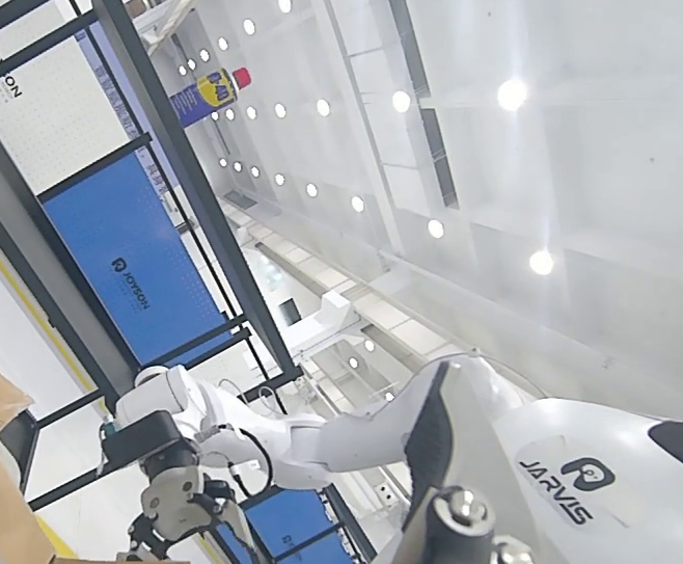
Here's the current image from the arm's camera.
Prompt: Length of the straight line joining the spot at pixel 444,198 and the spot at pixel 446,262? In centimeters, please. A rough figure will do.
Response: approx. 73 centimeters

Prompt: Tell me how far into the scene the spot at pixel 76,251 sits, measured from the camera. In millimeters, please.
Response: approx. 2866 millimeters

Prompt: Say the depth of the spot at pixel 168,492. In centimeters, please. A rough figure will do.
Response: approx. 45 centimeters

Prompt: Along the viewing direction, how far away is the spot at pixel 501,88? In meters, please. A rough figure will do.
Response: approx. 4.75 meters

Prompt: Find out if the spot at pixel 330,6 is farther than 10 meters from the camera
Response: no

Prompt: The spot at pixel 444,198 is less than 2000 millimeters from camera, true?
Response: no

